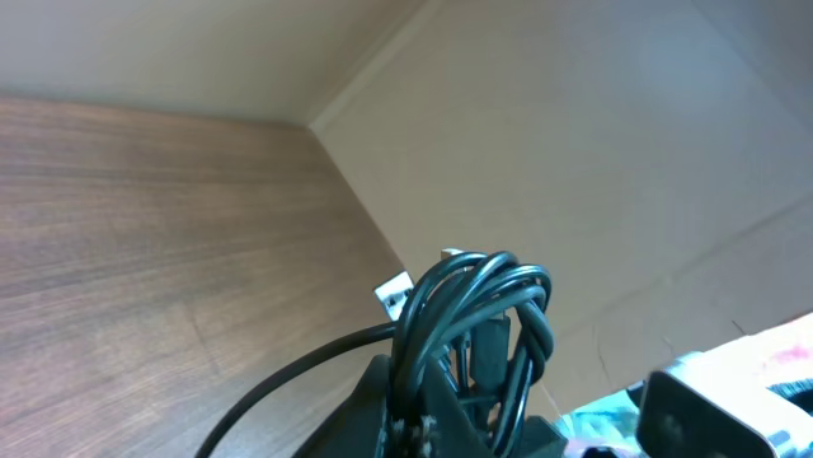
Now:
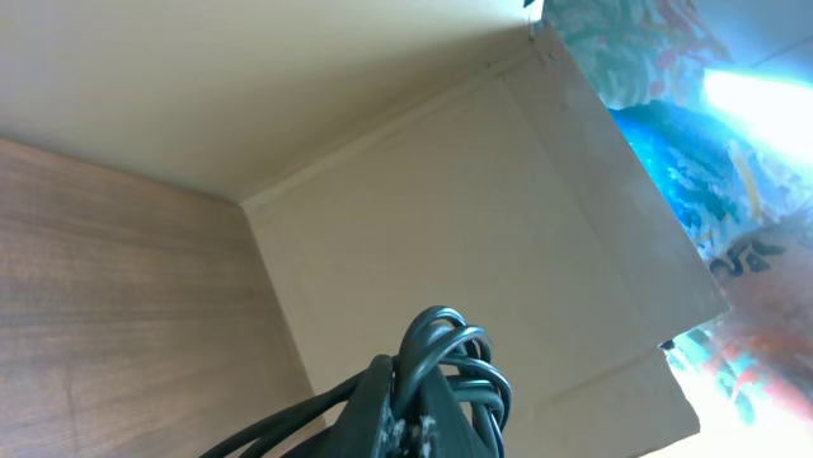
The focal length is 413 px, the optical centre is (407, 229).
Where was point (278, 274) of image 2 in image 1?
[362, 188]
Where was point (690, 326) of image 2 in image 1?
out of view
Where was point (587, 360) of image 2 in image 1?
[731, 209]
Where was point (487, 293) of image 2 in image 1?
[592, 157]
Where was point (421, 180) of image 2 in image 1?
[490, 45]
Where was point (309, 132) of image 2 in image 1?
[354, 24]
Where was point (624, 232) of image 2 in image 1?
[773, 35]
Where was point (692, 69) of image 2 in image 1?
out of view
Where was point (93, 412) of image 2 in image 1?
[221, 338]
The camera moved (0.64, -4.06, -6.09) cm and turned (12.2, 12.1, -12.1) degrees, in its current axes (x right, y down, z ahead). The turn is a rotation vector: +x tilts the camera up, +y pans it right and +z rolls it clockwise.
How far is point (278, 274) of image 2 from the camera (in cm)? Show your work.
In image 1: (362, 188)
Lens distortion: small
With the camera's turn undone = (362, 188) rotated by (-12.2, -12.1, 12.1) degrees = (271, 258)
Shift in y = 258 − 274 = -16 px
Pixels from centre = 258 − 229 = 29 px
Depth = (focal length × move down − pixels from centre × move ahead) ÷ shift = (413 × (-4.06) − 29 × (-6.09)) ÷ (-16) = (-1676.78 − (-176.61)) ÷ (-16) = -1500.17 ÷ (-16) = 93.8 cm
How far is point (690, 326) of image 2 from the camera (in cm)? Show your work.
In image 1: out of view, so can't triangulate
Depth ≈ 73.7 cm
